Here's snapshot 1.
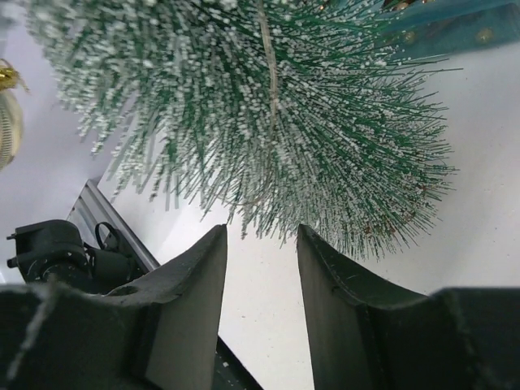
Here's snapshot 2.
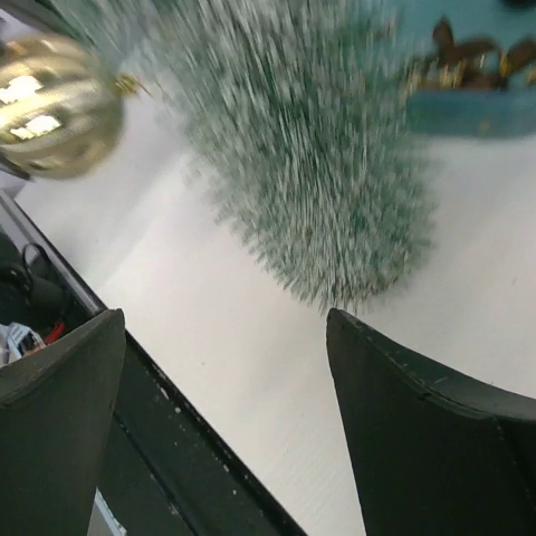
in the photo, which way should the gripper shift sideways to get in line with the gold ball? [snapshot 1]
Right

